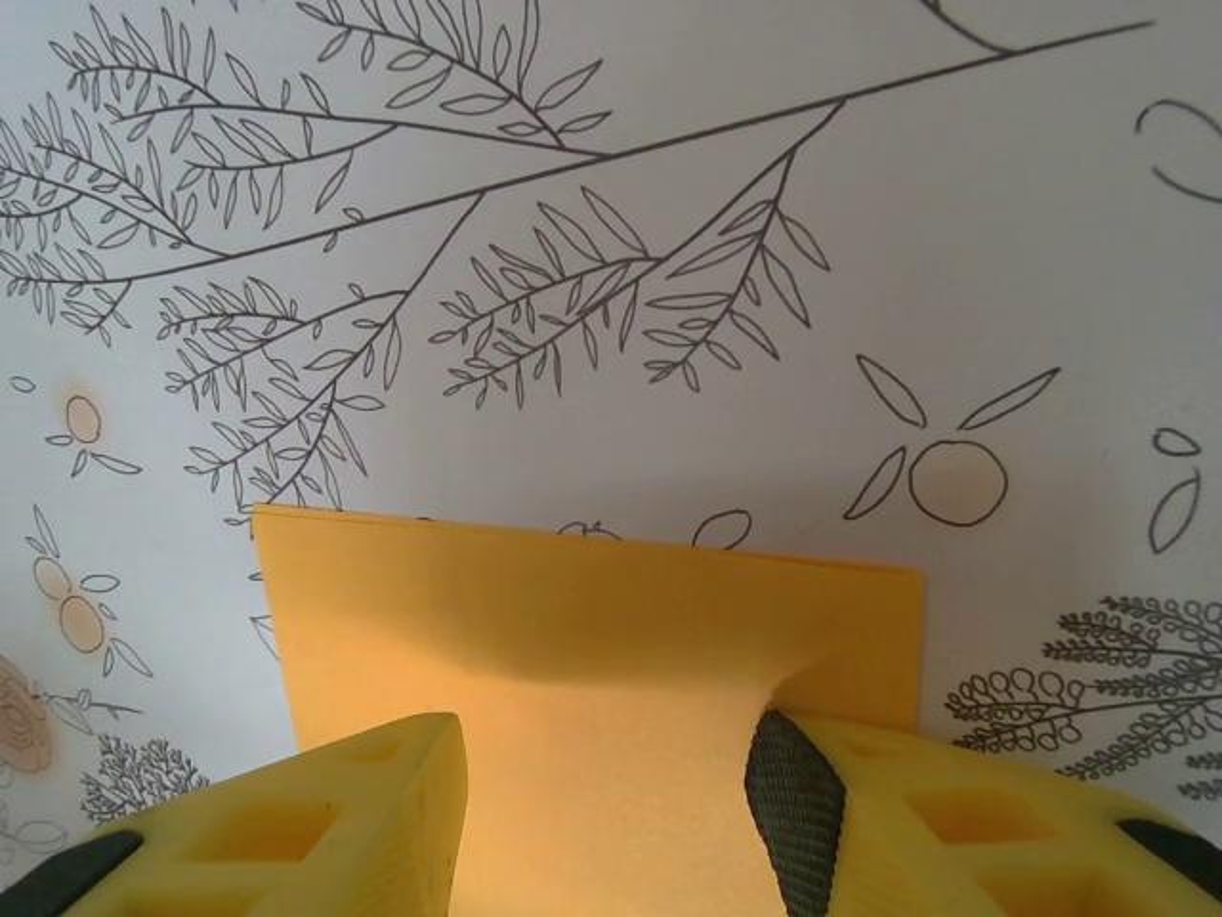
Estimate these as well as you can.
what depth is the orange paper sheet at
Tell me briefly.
Estimated at 9.7 cm.
